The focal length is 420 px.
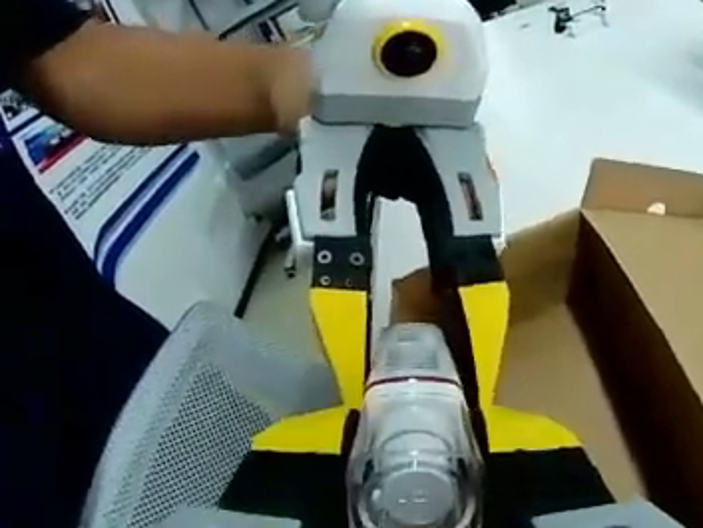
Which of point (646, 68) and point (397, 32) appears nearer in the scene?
point (397, 32)

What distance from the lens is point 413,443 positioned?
0.264ft

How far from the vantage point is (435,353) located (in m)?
0.135

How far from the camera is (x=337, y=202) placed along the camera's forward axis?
168 millimetres

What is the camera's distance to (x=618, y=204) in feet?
0.867

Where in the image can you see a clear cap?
(415, 463)

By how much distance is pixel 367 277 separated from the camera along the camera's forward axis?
0.153 metres

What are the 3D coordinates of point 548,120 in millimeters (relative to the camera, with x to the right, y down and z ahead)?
(297, -217, 560)

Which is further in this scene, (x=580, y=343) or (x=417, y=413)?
(x=580, y=343)

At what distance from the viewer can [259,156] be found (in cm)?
225.3

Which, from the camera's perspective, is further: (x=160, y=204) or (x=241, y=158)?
(x=241, y=158)

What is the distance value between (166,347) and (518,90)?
723 millimetres

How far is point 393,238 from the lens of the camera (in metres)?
0.533

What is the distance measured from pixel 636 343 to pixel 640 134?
35.9cm

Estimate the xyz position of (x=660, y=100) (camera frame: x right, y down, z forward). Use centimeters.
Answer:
(44.0, -23.1, 45.0)

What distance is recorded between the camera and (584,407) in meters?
0.248

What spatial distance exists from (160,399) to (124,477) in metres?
0.066

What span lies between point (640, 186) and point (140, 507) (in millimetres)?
426
